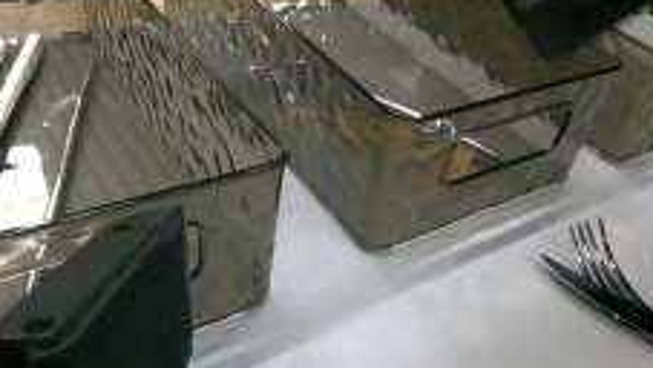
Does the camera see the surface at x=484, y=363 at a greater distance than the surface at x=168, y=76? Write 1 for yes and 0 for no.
0
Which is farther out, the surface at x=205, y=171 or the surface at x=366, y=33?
surface at x=366, y=33
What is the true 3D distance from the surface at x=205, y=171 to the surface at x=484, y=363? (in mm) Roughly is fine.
151
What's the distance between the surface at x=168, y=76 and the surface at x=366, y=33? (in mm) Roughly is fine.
212
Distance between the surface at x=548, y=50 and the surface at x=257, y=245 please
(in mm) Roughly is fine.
126
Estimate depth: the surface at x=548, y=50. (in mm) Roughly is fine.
209
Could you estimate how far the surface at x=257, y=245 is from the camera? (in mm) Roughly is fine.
238
